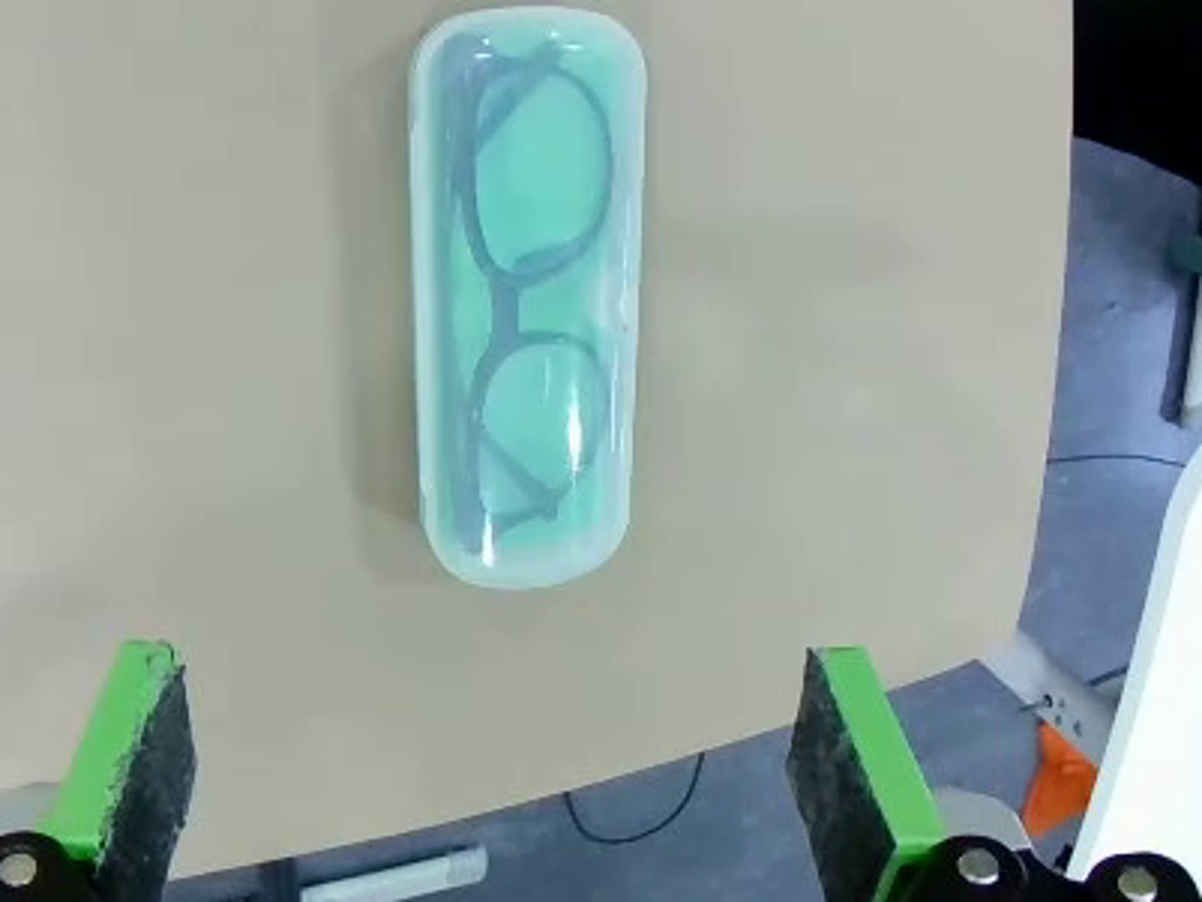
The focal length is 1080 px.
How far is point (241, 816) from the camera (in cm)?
34.9
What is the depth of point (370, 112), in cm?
28.0
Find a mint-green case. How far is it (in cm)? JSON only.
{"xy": [523, 298], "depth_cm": 28.9}
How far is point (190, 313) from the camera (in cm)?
28.6
